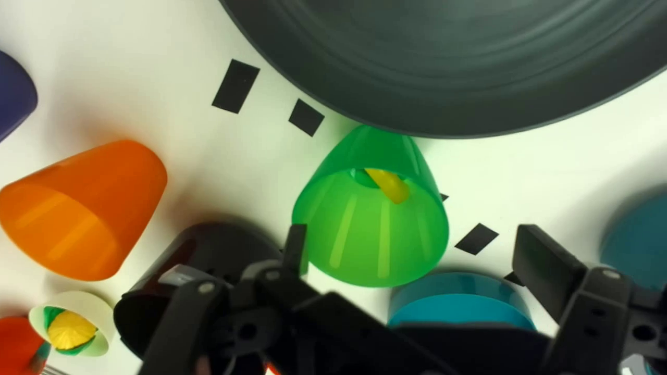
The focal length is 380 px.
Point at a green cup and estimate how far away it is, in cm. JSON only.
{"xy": [364, 234], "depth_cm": 24.0}
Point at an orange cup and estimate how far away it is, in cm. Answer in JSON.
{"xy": [116, 192], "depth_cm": 23.6}
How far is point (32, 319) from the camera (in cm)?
38.2
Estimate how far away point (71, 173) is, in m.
0.227
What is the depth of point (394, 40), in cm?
20.7
